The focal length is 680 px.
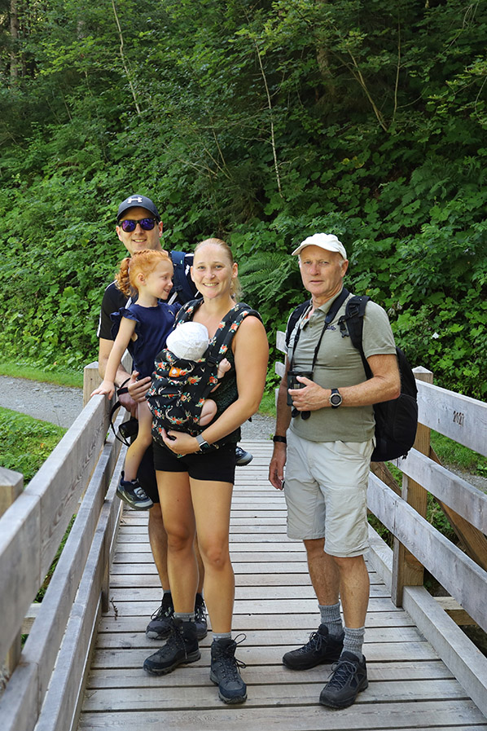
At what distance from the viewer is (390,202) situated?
10766mm

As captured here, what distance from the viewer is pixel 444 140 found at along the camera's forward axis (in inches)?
411

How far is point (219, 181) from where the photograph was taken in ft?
40.0

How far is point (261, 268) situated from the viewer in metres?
10.5

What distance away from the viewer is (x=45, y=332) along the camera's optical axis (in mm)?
13398

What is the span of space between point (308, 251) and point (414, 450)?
1.36 meters

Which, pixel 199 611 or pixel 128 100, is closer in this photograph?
pixel 199 611

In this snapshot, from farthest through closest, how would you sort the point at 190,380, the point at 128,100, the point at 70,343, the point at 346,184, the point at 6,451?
1. the point at 128,100
2. the point at 70,343
3. the point at 346,184
4. the point at 6,451
5. the point at 190,380

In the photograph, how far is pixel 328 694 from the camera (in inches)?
116

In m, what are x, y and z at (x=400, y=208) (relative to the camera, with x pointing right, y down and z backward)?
(2.42, -2.42, -10.48)

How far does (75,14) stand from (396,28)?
894cm

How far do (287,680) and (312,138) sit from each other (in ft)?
34.8

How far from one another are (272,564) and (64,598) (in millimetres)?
2603

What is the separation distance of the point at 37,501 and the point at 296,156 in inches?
411

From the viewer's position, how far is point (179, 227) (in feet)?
41.7

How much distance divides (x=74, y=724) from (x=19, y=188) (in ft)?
54.6

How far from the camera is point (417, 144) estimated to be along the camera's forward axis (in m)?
10.9

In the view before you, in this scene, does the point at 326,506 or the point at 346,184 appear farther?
the point at 346,184

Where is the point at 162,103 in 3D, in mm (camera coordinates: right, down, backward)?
(-1488, -4800, -12477)

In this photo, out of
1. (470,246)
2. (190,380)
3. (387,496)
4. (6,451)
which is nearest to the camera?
(190,380)

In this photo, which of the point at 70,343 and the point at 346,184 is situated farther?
the point at 70,343

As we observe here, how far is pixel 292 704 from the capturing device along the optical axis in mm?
2979

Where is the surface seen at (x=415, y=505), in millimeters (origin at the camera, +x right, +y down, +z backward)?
(1001, 814, -3947)
